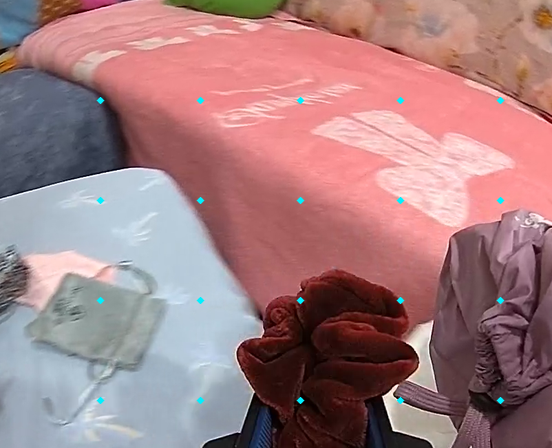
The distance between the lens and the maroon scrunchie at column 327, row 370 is 4 in.
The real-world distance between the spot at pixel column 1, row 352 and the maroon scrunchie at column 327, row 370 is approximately 11 in.
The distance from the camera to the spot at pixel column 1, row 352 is 11 in.
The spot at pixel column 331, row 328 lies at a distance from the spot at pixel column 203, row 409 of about 8 in.
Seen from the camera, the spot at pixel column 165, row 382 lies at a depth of 11 in.
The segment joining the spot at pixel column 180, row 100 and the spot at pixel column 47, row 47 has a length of 20 in.
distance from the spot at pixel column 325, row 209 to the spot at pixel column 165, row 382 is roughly 10 in
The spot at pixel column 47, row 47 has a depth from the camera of 31 in.
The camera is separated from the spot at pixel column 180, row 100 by 22 in.
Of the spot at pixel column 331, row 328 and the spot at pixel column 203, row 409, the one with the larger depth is the spot at pixel column 203, row 409.
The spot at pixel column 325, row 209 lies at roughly 17 in from the camera.
